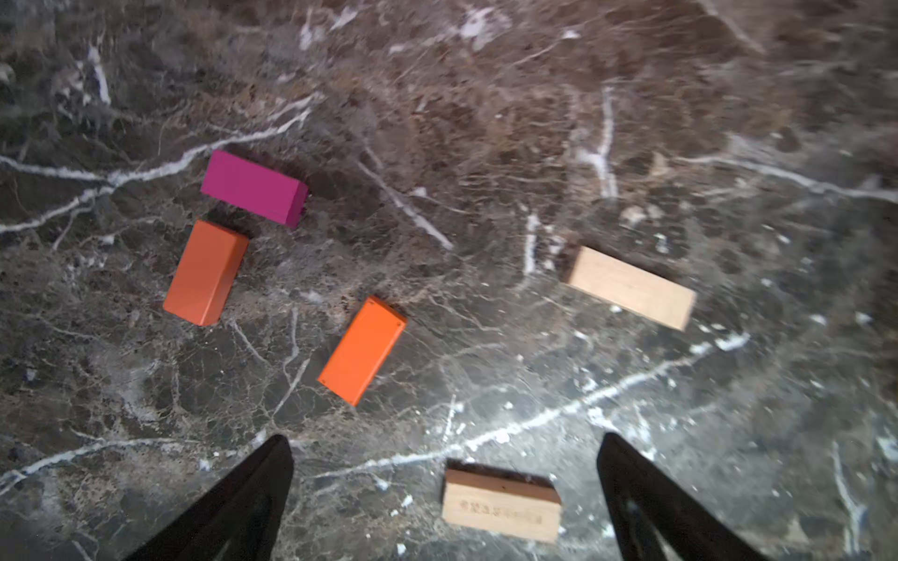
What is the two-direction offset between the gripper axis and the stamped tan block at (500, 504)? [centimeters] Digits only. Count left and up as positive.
[-3.8, -12.5]
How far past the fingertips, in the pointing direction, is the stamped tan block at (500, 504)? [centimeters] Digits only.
5.3
